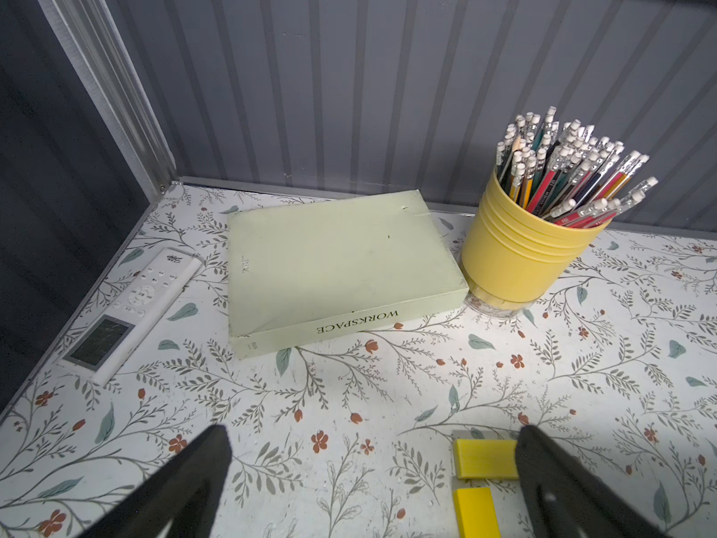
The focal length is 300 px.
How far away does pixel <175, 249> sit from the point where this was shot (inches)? Approximately 16.4 inches.
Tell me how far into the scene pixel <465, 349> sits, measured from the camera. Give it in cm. I'd say 35.2 centimeters.
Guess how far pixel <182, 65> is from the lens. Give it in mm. Roughly 413 millimeters from the viewpoint.
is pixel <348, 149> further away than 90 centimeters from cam no
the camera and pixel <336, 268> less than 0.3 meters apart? no
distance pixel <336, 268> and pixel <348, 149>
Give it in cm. roughly 21.6 centimeters
